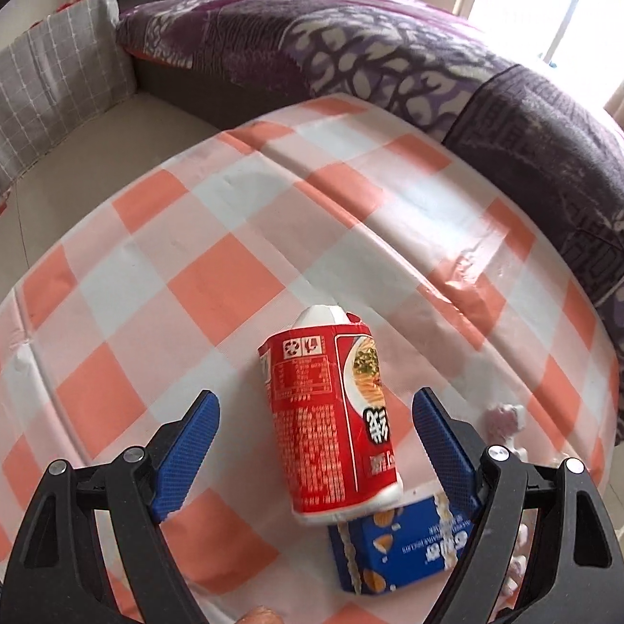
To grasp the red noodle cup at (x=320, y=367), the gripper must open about 5.0 centimeters.
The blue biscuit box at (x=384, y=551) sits 11.4 centimeters from the camera.
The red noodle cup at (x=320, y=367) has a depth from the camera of 12.6 centimeters.
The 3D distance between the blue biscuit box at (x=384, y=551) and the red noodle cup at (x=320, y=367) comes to 10.5 centimeters.
